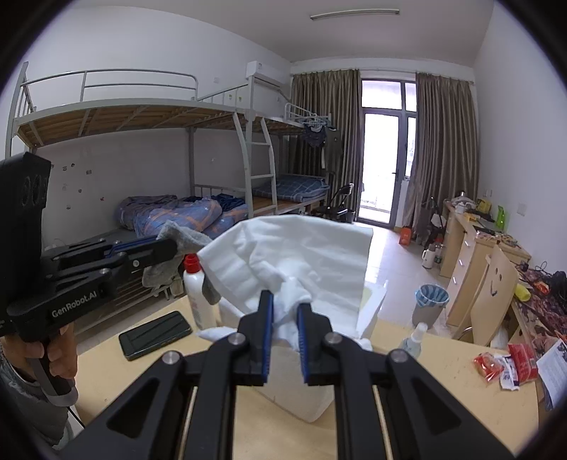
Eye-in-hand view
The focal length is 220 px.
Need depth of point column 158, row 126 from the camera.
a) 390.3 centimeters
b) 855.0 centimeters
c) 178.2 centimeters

c) 178.2 centimeters

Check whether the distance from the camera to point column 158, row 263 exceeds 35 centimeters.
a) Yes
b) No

b) No

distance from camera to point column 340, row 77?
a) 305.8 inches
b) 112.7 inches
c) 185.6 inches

b) 112.7 inches

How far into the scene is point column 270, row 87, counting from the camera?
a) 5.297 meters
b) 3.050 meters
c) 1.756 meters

b) 3.050 meters

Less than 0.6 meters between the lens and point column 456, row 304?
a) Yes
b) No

b) No

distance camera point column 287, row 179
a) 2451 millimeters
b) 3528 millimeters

b) 3528 millimeters

